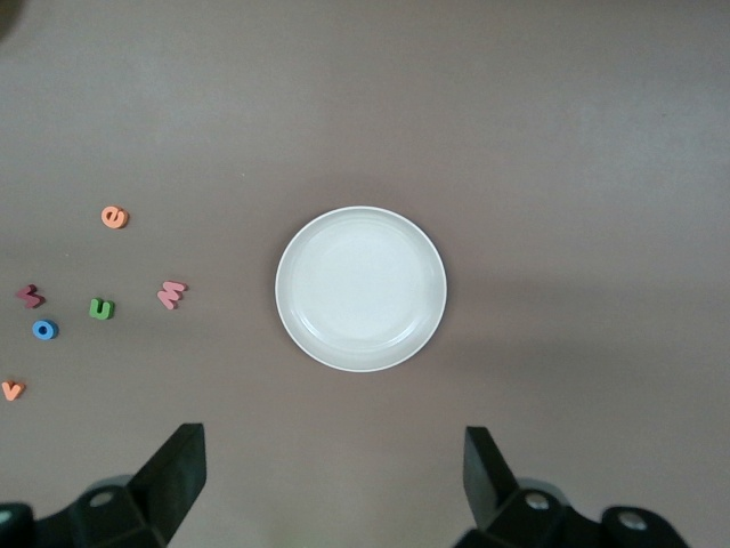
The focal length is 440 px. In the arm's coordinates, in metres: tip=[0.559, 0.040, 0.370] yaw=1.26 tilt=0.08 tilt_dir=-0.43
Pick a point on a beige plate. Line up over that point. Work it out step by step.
Beige plate: pixel (362, 288)
Going straight down, the gripper lands at: (358, 265)
Offset right in the picture ≈ 0.004 m
Offset up in the picture ≈ -0.028 m
Picture right, in the arm's axes = (cos(yaw), sin(yaw)) = (cos(1.26), sin(1.26)) = (0.306, 0.952)
Picture up, in the arm's axes = (-sin(yaw), cos(yaw)) = (-0.952, 0.306)
Move = offset right × picture right + offset up × picture up = 0.004 × (0.306, 0.952) + (-0.028) × (-0.952, 0.306) = (0.028, -0.005) m
Goal = tip + move = (0.559, 0.040) + (0.028, -0.005) = (0.587, 0.035) m
Length of the move = √(0.028² + (-0.005)²) = 0.028 m
Lined up to begin with (within 0.02 m)? 0.028 ≥ 0.02, so no
